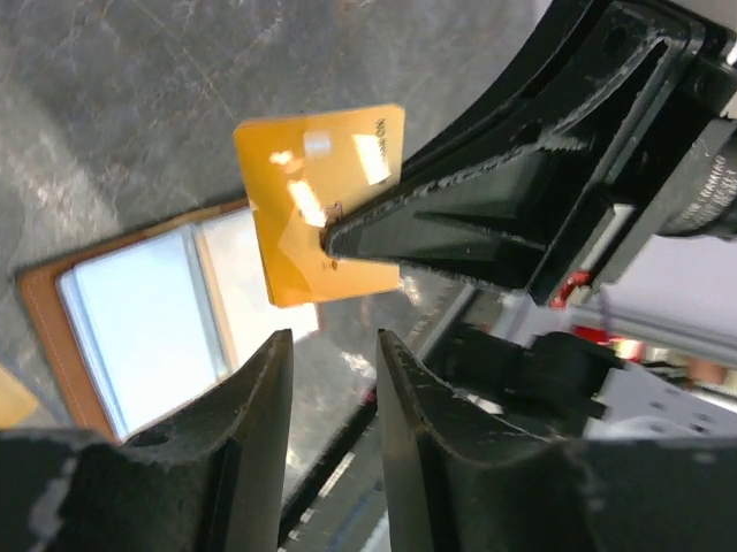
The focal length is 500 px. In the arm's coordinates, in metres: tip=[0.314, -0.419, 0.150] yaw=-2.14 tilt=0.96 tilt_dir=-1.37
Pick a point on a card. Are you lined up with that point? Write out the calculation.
Card: at (320, 160)
Going straight down, the gripper lands at: (138, 266)
Gap right in the image ≈ 0.020 m
Gap up in the image ≈ 0.051 m
Image right, in the arm's axes = (cos(yaw), sin(yaw)) = (cos(-2.14), sin(-2.14)) = (-0.539, -0.842)
Image up, in the arm's axes = (-sin(yaw), cos(yaw)) = (0.842, -0.539)
Move = gap right × image right + gap up × image up = 0.020 × (-0.539, -0.842) + 0.051 × (0.842, -0.539) = (0.032, -0.044) m
New position = tip + move = (0.314, -0.419) + (0.032, -0.044) = (0.346, -0.463) m
Length of the move = √(0.032² + (-0.044)²) = 0.054 m
Lined up (within 0.02 m)? 0.054 ≥ 0.02, so no
